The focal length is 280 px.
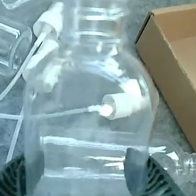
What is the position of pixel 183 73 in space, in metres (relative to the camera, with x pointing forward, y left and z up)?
(0.216, -0.064, 0.018)

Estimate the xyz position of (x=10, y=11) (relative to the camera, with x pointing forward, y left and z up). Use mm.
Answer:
(266, 83, 82)

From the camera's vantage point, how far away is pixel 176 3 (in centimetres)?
32.3

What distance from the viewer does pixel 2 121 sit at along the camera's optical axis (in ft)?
0.675

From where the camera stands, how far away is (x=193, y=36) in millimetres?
293

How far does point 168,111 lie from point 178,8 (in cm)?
8.8

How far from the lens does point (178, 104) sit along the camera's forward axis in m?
0.227

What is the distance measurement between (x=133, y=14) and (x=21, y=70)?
5.34 inches

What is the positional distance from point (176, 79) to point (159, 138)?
0.048m

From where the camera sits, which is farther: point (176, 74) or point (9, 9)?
point (9, 9)

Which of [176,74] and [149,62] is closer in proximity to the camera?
[176,74]

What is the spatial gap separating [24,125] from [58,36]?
86mm

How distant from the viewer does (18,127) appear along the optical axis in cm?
20.6

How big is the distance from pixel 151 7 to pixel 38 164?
24.2cm

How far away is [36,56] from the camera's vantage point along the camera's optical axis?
0.756ft

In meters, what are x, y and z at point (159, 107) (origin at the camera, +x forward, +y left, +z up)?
(0.238, -0.051, -0.008)

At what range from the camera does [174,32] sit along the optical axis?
0.893 feet

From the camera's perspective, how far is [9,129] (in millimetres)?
203

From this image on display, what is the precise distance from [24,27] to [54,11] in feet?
0.103

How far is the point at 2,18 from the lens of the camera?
0.259 metres
